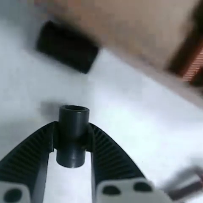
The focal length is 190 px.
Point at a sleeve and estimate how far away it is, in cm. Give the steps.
Position in the image: (73, 135)
Opposite edges: (71, 168), (74, 105)
Size in pixels = sqrt((74 - 71)^2 + (168 - 105)^2) = 63 px
Actual size ≈ 4.0 cm
Distance from the camera = focal length * actual size / size in pixels = 190 * 4.0 / 63 = 12.1 cm
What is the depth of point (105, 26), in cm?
11.4
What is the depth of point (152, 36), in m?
0.115
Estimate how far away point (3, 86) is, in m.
0.128
